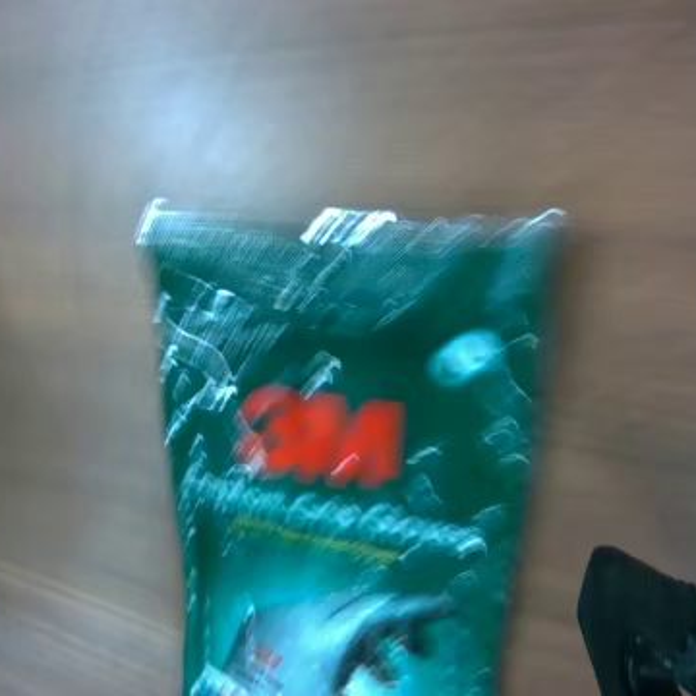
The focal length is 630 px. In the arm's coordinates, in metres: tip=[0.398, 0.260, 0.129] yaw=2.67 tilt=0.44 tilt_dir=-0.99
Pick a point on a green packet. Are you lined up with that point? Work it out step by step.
Green packet: at (350, 325)
Where the gripper would land: (425, 378)
Error right in the image ≈ -0.026 m
Error up in the image ≈ 0.016 m
Image right, in the arm's axes = (cos(yaw), sin(yaw)) = (cos(2.67), sin(2.67)) = (-0.891, 0.454)
Image up, in the arm's axes = (-sin(yaw), cos(yaw)) = (-0.454, -0.891)
Move = error right × image right + error up × image up = -0.026 × (-0.891, 0.454) + 0.016 × (-0.454, -0.891) = (0.016, -0.026) m
Goal = tip + move = (0.398, 0.260) + (0.016, -0.026) = (0.414, 0.234) m
Length of the move = √(0.016² + (-0.026)²) = 0.031 m
Lined up (within 0.02 m)? 0.031 ≥ 0.02, so no
